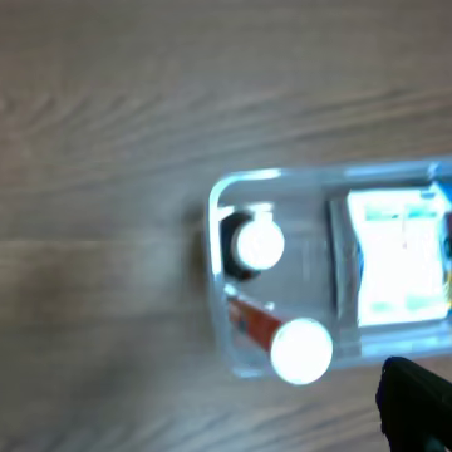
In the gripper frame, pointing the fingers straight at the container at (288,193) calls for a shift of 10 cm right and 6 cm down.
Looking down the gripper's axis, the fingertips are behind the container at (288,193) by 28 cm.
